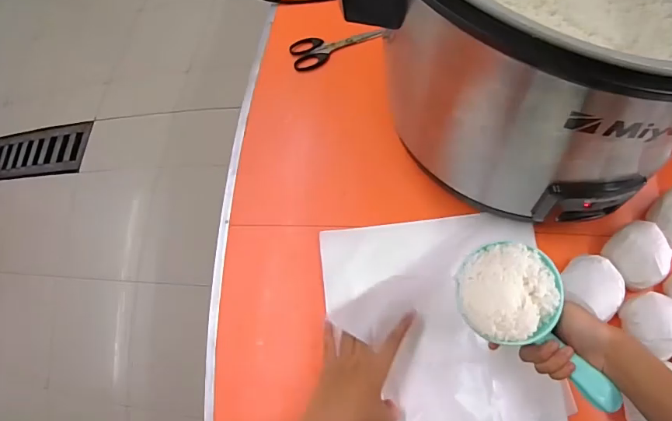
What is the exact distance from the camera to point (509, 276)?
385mm

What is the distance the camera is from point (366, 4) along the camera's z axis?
13.50 inches

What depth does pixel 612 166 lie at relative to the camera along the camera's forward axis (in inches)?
17.06

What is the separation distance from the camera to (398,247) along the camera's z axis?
1.807ft

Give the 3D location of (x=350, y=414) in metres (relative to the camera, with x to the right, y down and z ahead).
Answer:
(0.007, 0.186, 0.411)

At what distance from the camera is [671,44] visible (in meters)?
0.409

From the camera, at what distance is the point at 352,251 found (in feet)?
1.838

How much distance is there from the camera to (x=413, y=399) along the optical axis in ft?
1.587

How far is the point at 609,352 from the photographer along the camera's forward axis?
0.358 m

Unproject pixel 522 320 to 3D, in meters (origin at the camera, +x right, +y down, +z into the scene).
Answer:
(0.156, 0.093, 0.372)

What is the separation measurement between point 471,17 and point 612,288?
33.6 centimetres

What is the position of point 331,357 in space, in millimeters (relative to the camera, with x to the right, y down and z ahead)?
(-7, 149, 475)

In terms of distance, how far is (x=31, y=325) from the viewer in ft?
5.452
